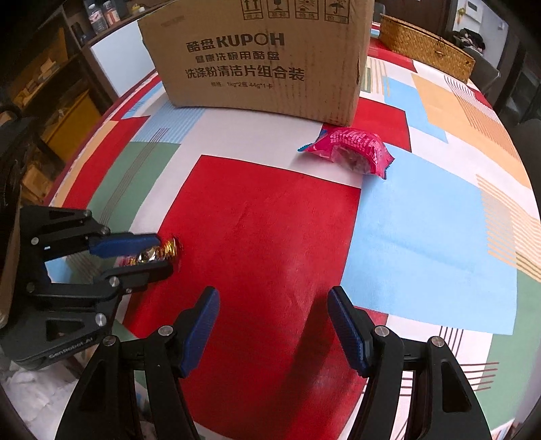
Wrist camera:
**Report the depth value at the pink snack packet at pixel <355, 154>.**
14.1 cm from the camera.

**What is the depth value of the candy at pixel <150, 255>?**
Somewhere near 13.9 cm.

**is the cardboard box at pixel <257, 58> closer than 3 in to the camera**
no

